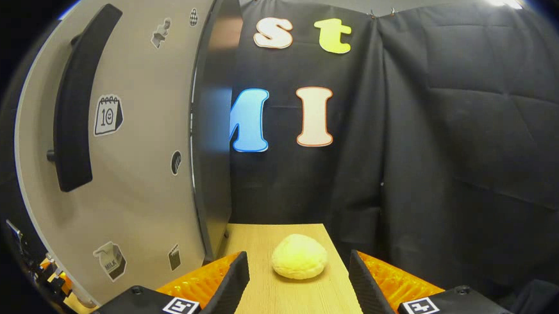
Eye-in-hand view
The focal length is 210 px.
- measured depth of the open cabinet door near (x=144, y=128): 8.7in
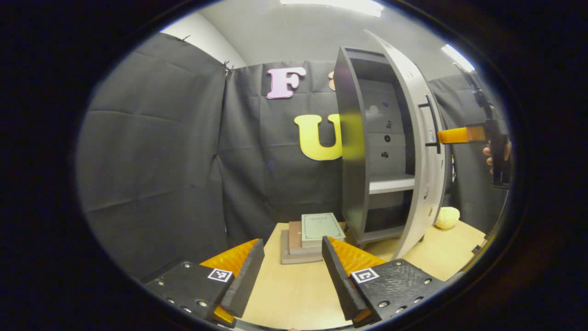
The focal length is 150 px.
- measured depth of the dark grey cabinet near (x=351, y=138): 22.4in
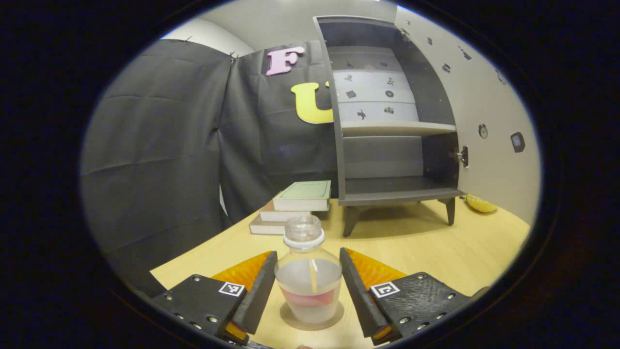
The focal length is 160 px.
- measured depth of the surface at (x=435, y=215): 17.2in
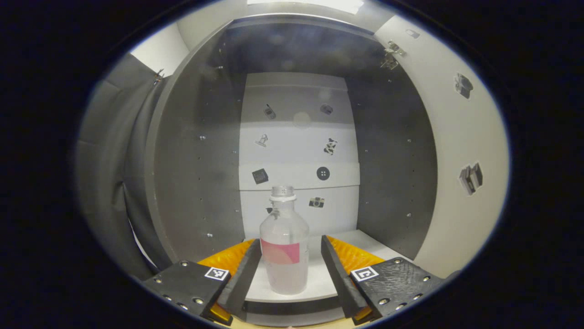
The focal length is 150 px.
- measured depth of the surface at (x=267, y=81): 17.5in
